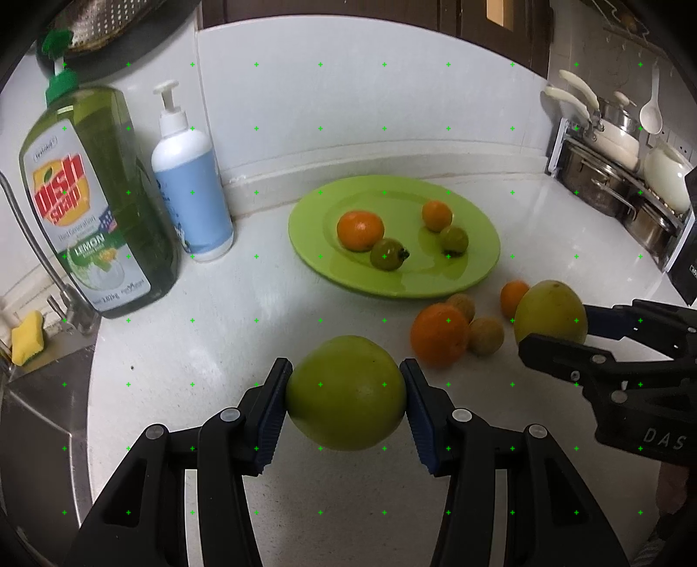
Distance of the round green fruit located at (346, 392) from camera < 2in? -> No.
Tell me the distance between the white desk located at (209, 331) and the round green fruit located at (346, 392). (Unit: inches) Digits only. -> 6.1
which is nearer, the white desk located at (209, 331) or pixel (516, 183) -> white desk located at (209, 331)
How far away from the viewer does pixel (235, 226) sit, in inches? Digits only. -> 11.9
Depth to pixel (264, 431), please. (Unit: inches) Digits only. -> 2.9
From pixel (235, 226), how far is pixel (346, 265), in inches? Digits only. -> 6.6
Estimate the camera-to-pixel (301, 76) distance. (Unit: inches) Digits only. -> 9.0
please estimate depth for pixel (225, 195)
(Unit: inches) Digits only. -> 11.3
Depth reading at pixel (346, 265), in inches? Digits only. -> 8.8
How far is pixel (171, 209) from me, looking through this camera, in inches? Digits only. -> 7.9
